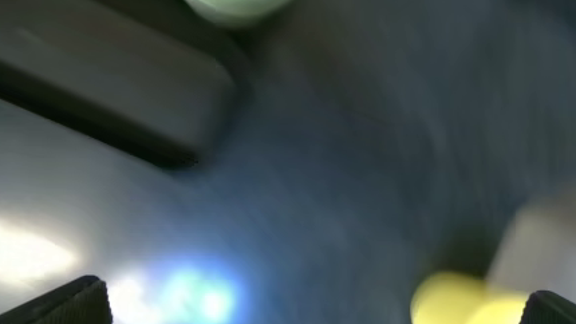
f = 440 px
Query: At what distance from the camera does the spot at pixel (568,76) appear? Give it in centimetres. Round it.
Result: ~36 centimetres.
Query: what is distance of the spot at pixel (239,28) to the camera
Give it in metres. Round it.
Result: ~0.30 metres.
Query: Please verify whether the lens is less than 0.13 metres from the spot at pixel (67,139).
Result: No.
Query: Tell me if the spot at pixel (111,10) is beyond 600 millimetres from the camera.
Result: No.
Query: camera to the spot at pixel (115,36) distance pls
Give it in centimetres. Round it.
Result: ~28 centimetres.
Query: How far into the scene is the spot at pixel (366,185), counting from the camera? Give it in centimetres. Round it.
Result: ~32 centimetres.
